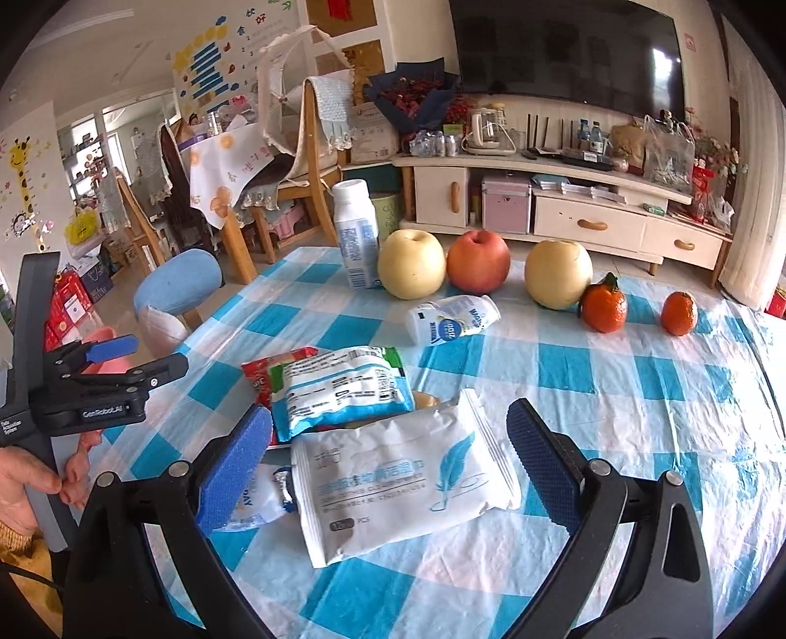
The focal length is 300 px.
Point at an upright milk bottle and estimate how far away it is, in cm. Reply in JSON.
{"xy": [355, 236], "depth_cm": 33.4}
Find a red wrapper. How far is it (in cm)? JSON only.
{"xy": [260, 373], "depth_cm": 24.9}
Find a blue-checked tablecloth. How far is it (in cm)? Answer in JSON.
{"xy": [613, 373], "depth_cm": 22.0}
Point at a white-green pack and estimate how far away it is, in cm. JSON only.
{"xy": [343, 388], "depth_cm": 20.3}
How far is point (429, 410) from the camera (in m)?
0.20
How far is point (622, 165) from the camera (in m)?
0.91
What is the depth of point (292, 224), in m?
1.76
